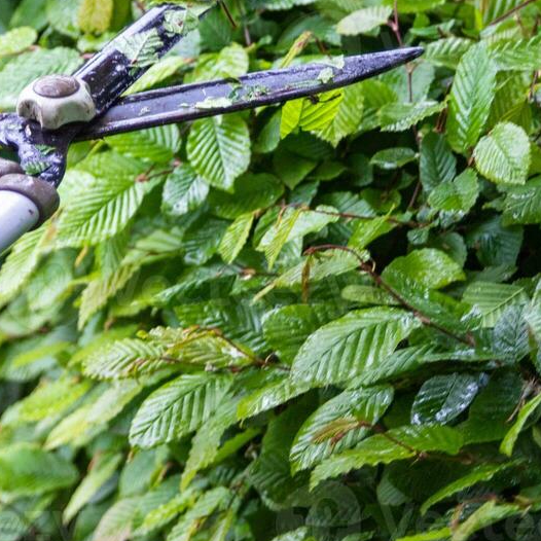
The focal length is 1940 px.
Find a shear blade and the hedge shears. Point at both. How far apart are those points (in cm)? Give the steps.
Shear blade: at (242, 93), depth ≈ 111.7 cm
Hedge shears: at (44, 150), depth ≈ 110.6 cm
Difference in the image plane ≈ 11.9 cm
Depth difference = 111.7 - 110.6 = 1.1 cm
Total distance = sqrt(difference in the image plane^2 + depth difference^2) = sqrt(11.9^2 + 1.1^2) = 12.0 cm
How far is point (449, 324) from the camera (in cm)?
114.8
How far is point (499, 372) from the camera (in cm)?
113.4
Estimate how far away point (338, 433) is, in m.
1.129
